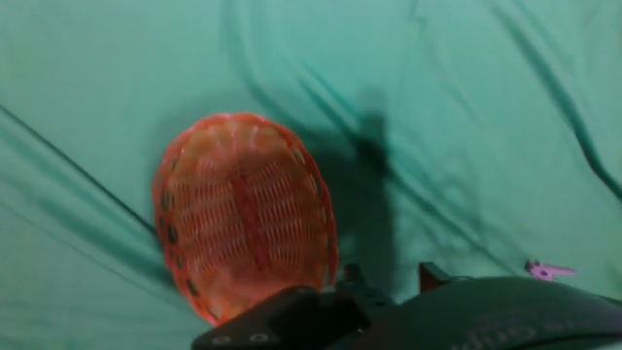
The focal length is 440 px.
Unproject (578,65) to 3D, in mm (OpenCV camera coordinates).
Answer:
(253, -108, 427)

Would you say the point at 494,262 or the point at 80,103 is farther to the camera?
the point at 494,262

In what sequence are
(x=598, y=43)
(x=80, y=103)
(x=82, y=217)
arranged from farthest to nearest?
1. (x=598, y=43)
2. (x=82, y=217)
3. (x=80, y=103)

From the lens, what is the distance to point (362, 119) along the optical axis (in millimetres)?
409

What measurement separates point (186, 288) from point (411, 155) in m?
0.24

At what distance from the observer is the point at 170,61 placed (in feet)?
1.22

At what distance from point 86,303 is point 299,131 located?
0.26 metres

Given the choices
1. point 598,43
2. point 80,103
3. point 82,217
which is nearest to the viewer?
point 80,103

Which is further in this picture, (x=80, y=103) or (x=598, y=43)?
(x=598, y=43)

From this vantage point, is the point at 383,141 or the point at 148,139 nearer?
the point at 148,139

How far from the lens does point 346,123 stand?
1.339 feet

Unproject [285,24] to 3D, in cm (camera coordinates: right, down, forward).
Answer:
(-2.7, -13.1, 37.9)

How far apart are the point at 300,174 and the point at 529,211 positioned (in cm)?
25.0

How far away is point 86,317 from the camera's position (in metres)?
0.42

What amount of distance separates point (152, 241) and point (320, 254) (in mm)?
157

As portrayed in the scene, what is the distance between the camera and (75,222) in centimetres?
39.3

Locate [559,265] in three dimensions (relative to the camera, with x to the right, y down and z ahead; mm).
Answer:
(267, 98, 487)

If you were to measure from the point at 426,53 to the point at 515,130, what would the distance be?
12.2 centimetres

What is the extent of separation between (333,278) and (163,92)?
0.22 m

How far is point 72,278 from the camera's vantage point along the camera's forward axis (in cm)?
40.7

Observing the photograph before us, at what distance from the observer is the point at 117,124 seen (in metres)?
0.38

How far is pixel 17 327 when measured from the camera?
16.23 inches

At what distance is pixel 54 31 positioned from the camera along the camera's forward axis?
0.35m
